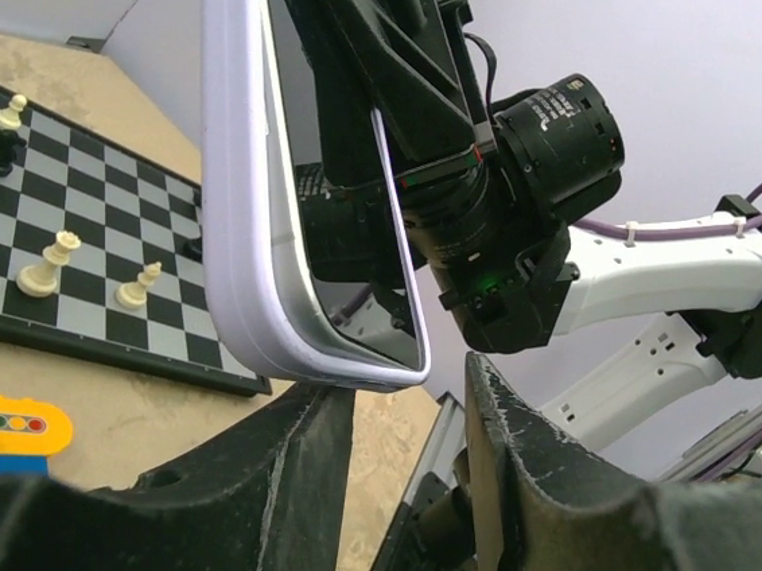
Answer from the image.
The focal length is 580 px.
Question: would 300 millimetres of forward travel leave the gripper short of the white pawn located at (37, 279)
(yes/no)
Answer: No.

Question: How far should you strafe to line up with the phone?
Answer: 12 millimetres left.

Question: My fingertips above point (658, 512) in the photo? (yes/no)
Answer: Yes.

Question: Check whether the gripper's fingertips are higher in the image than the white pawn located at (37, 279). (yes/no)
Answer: No.

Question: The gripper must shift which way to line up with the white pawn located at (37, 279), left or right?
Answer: Left.

